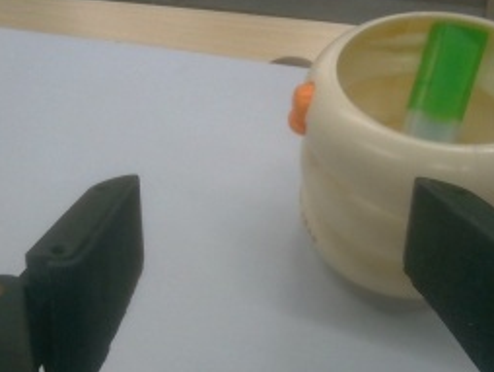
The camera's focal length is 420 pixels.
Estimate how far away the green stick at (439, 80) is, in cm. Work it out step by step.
Actual size ~ 2.2 cm
Opposite edges: (418, 74), (472, 90)
Size in the image = sqrt((472 - 418)**2 + (90 - 74)**2) = 56 px
Depth = focal length * actual size / size in the image = 420 * 2.2 / 56 = 16.5 cm
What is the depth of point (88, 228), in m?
0.075
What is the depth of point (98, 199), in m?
0.087
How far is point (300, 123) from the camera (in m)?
0.168
